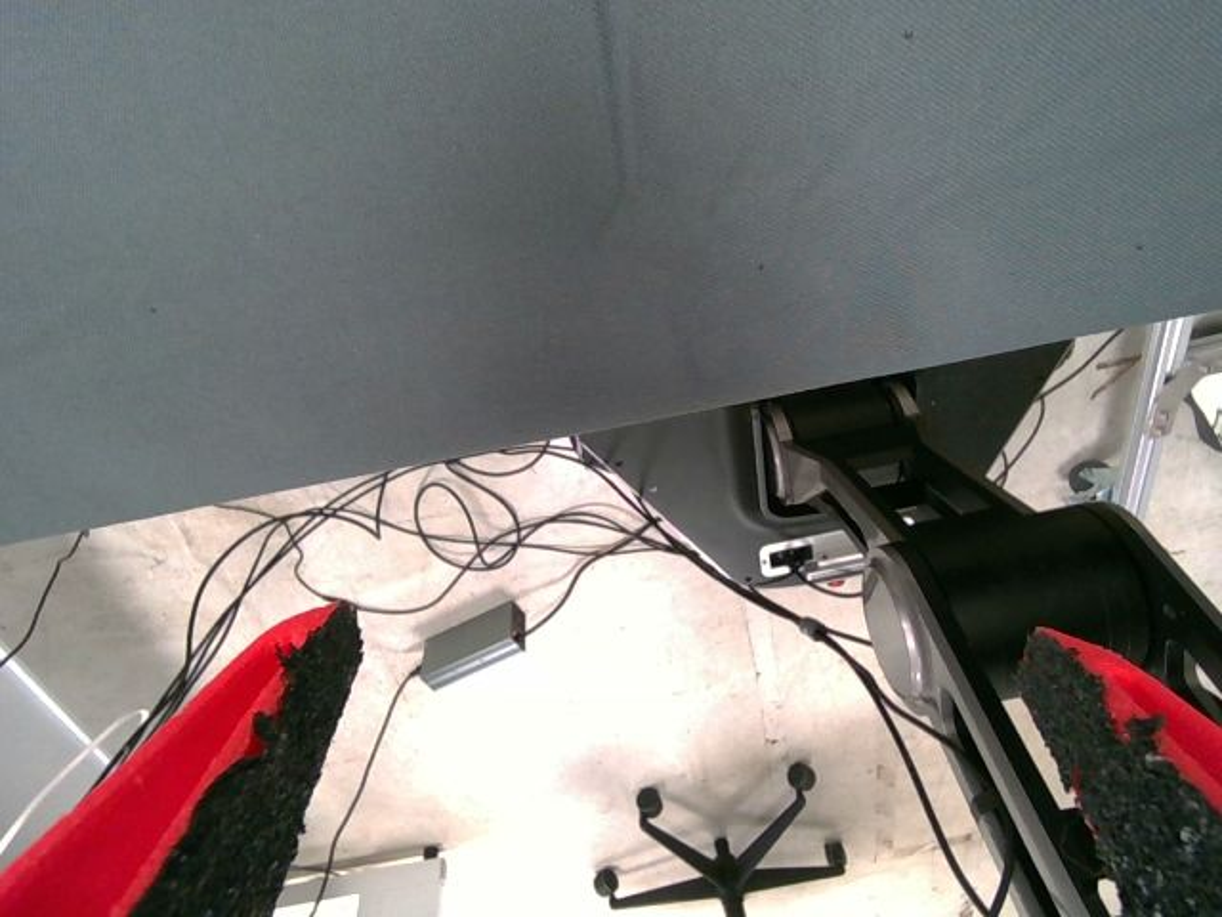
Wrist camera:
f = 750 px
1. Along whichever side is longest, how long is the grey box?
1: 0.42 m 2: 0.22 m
2
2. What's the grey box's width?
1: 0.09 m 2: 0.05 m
1
